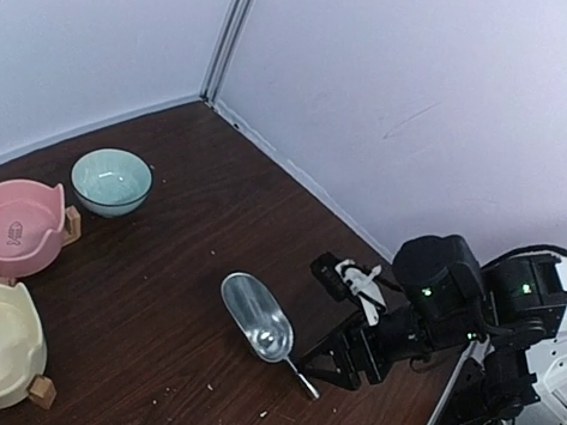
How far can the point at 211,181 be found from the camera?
0.661m

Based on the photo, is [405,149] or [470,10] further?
[405,149]

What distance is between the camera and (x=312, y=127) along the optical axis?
760 mm

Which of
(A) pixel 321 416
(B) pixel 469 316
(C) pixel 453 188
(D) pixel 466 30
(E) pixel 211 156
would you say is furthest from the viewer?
(E) pixel 211 156

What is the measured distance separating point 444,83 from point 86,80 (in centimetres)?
57.4

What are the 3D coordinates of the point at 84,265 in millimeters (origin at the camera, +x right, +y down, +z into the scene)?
(-252, 62, 466)

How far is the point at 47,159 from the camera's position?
0.562m

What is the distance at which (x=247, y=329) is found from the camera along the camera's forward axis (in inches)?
17.49

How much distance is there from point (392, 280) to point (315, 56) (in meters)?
0.420

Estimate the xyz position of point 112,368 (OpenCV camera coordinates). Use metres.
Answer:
(-0.190, 0.167, 0.393)

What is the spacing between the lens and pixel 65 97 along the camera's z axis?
58.2 cm

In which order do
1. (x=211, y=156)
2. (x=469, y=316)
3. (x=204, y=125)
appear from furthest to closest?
(x=204, y=125) > (x=211, y=156) > (x=469, y=316)

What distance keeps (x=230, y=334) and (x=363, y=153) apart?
406mm

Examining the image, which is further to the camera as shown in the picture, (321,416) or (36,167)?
(36,167)

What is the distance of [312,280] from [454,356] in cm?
27.1

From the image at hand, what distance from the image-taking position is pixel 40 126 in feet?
1.882

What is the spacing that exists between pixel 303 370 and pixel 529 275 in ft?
0.858

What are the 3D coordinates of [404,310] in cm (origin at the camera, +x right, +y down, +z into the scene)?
(12.4, 10.0, 39.2)

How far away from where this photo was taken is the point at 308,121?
76.0cm

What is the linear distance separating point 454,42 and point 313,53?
25.9 cm

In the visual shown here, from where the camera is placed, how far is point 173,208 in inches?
23.15

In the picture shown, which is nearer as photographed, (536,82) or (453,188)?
(536,82)

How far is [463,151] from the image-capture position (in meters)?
0.601
